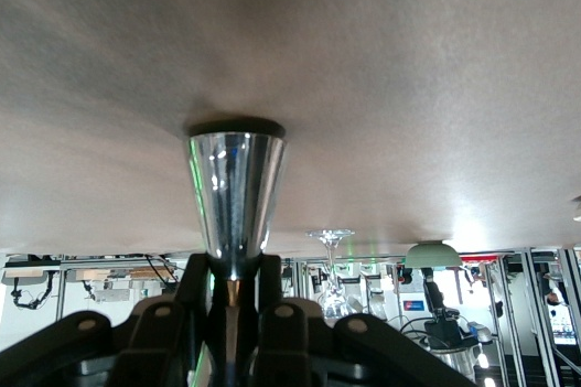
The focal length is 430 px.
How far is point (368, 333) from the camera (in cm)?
10.6
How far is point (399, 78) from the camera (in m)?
0.118
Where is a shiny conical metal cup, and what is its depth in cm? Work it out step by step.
Location: (236, 167)
Edges: (237, 132), (237, 279)
Apparent size = 279 - 132 = 147 px
True size ≈ 4.8 cm
Distance = focal length · true size / apparent size = 430 · 4.8 / 147 = 14.0 cm
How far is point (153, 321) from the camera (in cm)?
11.3
